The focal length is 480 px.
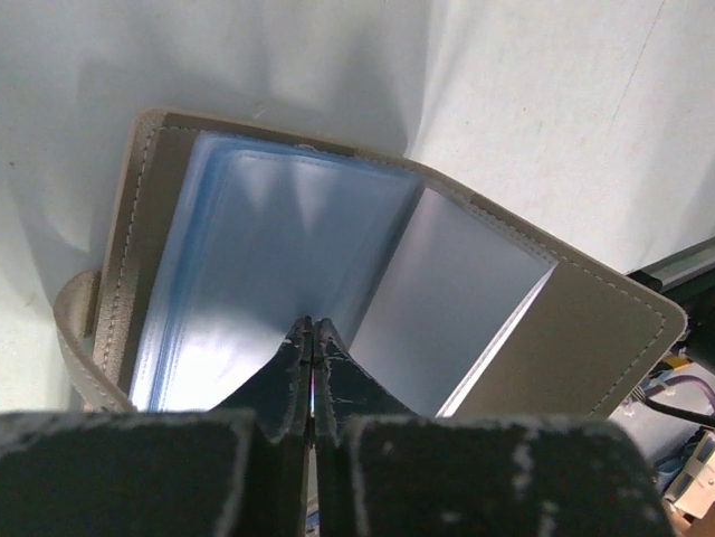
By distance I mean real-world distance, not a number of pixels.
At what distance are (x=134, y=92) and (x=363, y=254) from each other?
75 millimetres

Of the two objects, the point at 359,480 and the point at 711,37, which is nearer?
the point at 359,480

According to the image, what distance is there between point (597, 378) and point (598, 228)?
13.2 centimetres

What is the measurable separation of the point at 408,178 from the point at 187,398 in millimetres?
89

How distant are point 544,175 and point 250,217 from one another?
121 millimetres

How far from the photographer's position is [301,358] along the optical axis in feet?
0.354

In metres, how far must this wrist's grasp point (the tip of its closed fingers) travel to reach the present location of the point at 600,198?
0.146

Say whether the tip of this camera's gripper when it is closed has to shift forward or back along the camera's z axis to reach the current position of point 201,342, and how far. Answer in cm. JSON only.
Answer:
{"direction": "back", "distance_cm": 2.2}

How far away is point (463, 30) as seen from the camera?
13.0 cm

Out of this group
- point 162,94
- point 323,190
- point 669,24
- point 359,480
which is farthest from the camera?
point 669,24

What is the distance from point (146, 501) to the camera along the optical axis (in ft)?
0.097

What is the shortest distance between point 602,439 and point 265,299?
0.106 meters

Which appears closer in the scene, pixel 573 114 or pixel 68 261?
pixel 68 261

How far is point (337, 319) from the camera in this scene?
15.3 centimetres

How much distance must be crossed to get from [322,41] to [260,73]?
1.7 centimetres

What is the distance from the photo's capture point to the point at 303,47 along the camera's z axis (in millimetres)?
109

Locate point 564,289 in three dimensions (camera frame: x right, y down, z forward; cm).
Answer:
(5.0, 0.5, 12.2)

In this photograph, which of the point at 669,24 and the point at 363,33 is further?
the point at 669,24

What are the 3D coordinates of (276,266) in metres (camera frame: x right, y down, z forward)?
(-0.022, 0.000, 0.128)

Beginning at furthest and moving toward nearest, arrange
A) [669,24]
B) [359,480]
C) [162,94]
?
[669,24], [162,94], [359,480]

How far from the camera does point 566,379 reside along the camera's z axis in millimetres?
124

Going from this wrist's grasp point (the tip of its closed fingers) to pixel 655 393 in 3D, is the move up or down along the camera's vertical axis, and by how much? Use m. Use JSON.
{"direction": "down", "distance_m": 0.088}

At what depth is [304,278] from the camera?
136 mm

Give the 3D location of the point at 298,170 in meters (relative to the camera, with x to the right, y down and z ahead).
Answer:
(-0.015, -0.024, 0.116)

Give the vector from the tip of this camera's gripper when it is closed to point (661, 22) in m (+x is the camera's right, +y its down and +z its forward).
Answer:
(0.118, -0.103, 0.024)

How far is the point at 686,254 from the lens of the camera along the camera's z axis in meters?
0.309

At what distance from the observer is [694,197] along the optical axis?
0.877 ft
